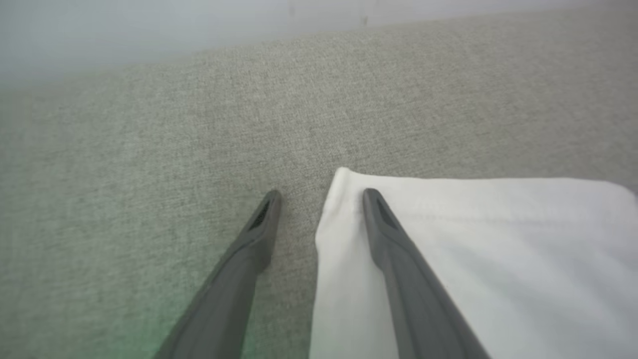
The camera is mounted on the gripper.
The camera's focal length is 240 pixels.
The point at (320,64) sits 5.6 inches from the camera.
